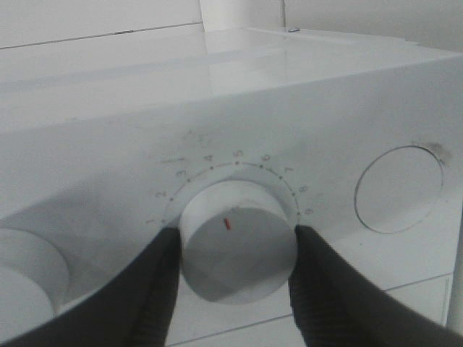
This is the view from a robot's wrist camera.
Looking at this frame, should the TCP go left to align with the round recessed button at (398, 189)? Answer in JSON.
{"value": false}
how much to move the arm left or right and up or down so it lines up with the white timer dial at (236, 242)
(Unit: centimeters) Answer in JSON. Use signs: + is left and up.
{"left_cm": 0, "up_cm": 1}
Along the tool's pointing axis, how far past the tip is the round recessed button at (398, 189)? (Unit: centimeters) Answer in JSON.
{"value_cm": 2}
